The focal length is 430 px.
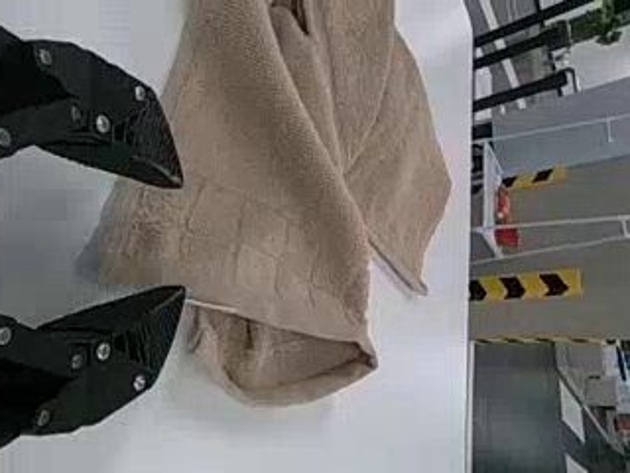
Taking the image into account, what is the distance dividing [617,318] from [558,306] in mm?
308

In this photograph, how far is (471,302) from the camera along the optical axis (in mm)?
2342

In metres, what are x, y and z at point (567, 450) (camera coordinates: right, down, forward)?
(3.312, 2.798, 5.417)

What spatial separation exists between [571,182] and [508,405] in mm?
2307

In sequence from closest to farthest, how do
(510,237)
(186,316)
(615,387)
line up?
(186,316) → (510,237) → (615,387)

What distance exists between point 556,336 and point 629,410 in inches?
449.06

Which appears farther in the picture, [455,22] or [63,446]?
[455,22]

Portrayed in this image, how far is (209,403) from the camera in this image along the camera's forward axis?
0.773 feet

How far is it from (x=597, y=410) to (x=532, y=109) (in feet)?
28.389

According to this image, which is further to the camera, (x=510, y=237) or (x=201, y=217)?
(x=510, y=237)

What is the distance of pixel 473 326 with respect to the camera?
8.575 ft

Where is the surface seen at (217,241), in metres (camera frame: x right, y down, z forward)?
(-0.053, 0.003, 0.238)

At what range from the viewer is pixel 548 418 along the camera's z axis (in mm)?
4793

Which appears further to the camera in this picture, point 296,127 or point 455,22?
point 455,22

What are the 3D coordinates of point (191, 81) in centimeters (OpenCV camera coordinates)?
(-7.0, -8.8, 24.5)

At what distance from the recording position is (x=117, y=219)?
21.0 cm

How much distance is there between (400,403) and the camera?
401 mm

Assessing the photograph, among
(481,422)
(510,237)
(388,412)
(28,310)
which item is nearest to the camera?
(28,310)

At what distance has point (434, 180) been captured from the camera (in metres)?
0.446

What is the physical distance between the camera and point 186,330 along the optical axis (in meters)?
0.229

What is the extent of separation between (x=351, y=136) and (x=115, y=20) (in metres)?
0.175

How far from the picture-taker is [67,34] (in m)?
0.202

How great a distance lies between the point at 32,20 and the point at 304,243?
0.174 m
